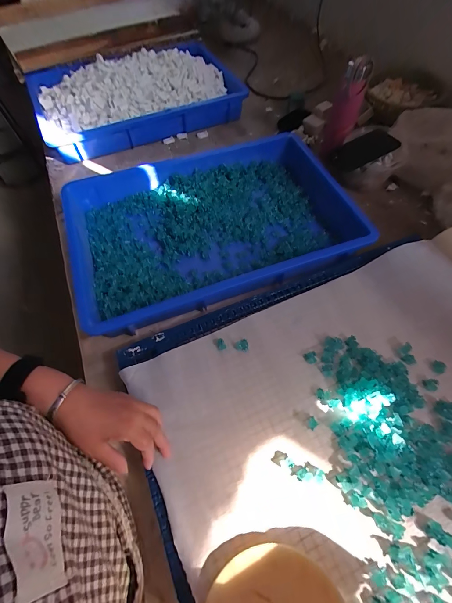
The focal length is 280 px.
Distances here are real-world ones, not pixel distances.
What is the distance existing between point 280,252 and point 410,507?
45.3 centimetres

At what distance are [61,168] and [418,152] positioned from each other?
3.107ft

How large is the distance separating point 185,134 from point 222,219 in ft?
1.315

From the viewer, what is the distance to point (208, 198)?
2.203ft

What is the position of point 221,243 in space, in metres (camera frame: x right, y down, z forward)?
(-0.010, -0.128, 0.630)

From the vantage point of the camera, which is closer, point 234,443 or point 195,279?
point 234,443

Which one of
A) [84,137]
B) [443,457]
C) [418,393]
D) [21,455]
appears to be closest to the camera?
[21,455]

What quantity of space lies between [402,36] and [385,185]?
539 mm

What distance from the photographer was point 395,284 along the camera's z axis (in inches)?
18.88

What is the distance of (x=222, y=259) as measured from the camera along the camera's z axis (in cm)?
61.6

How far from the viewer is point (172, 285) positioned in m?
0.551

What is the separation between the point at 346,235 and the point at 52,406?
0.593 metres

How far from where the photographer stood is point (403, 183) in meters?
0.706

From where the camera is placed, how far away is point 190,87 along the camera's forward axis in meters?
0.839

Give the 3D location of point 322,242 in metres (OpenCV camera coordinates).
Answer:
(0.213, -0.130, 0.625)

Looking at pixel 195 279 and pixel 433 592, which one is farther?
pixel 195 279

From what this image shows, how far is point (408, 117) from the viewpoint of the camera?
70.0cm

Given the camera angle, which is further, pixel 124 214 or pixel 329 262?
pixel 124 214

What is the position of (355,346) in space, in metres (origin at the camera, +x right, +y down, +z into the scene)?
(0.208, 0.072, 0.455)

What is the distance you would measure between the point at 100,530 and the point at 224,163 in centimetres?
71.9

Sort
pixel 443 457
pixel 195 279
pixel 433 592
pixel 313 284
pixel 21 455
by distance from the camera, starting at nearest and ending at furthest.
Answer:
pixel 21 455, pixel 433 592, pixel 443 457, pixel 313 284, pixel 195 279

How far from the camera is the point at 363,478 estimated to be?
14.63 inches

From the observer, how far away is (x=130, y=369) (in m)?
0.436
